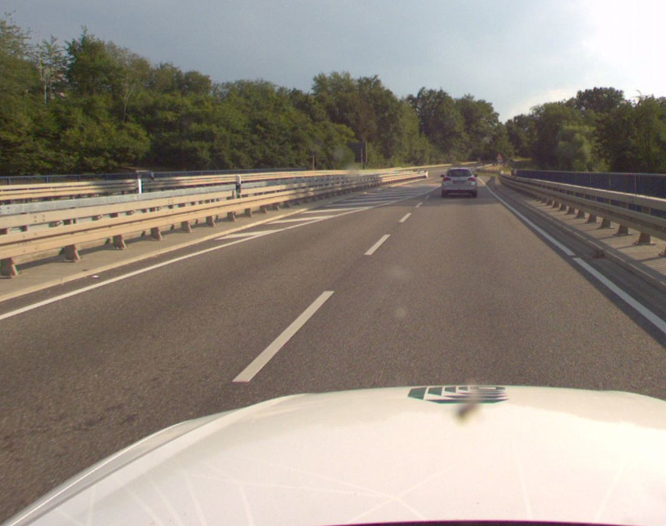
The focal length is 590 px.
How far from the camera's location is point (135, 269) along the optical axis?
384 inches

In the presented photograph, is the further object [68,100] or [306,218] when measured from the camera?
[68,100]

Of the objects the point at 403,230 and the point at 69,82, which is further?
the point at 69,82

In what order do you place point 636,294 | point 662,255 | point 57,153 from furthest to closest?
point 57,153 → point 662,255 → point 636,294

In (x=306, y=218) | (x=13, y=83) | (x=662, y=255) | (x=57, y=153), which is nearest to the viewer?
(x=662, y=255)

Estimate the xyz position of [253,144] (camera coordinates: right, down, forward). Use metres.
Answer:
(-10.11, -15.93, 81.80)

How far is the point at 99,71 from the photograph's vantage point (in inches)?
3060

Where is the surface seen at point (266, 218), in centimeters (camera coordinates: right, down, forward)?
(-176, -135, 1799)

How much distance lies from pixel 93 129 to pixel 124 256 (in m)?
67.7

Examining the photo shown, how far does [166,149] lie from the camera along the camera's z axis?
75436 mm

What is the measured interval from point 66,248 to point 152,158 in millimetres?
69535

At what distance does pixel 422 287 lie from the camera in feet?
24.9

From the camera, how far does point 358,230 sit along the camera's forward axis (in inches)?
580

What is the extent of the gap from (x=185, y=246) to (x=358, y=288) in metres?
5.69

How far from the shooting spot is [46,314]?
23.5ft

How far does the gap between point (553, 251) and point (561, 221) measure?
4.74 m

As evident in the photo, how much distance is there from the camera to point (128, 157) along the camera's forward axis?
74410mm

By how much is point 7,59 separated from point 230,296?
73.2 metres

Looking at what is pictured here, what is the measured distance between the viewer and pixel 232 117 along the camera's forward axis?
8147 centimetres

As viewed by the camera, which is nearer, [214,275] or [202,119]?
[214,275]

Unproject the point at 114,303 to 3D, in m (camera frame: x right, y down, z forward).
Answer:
(-2.41, 0.39, 7.65)

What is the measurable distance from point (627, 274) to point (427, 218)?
1006cm

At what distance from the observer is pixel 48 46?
81784 mm
